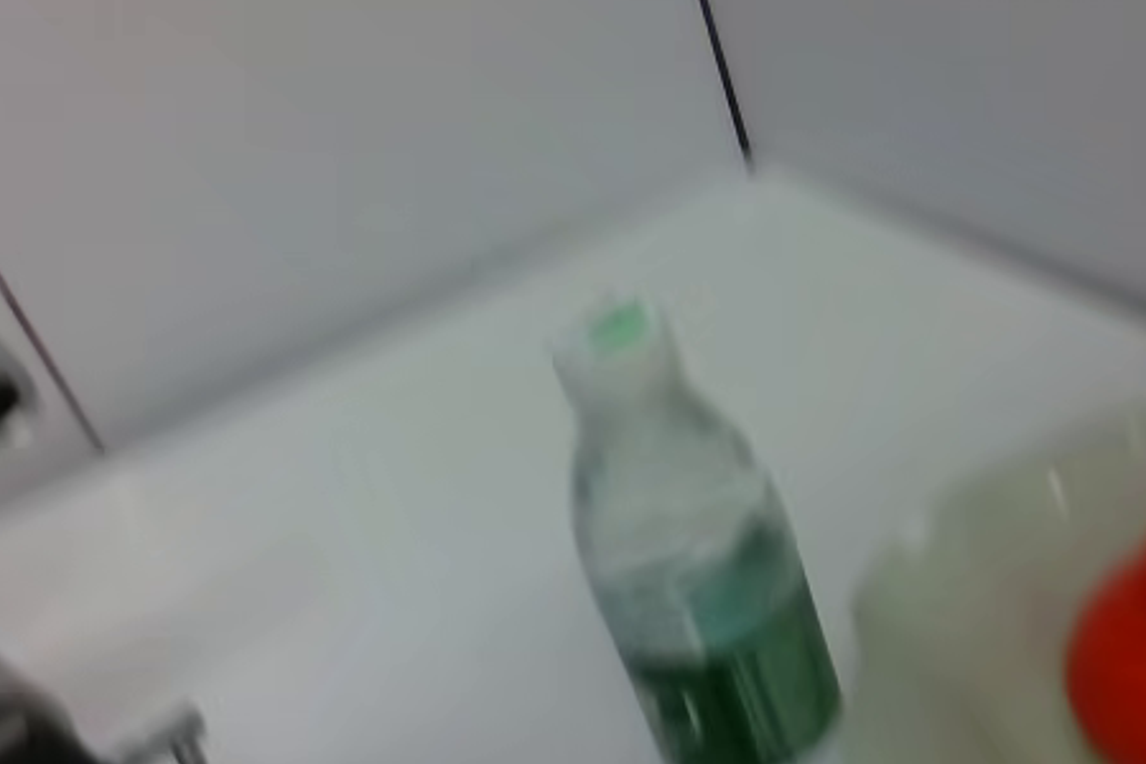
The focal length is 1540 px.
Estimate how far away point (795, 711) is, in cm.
45.0
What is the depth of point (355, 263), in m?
0.886
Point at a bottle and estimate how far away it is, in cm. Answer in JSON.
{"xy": [688, 548], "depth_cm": 41.5}
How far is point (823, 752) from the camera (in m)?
0.467
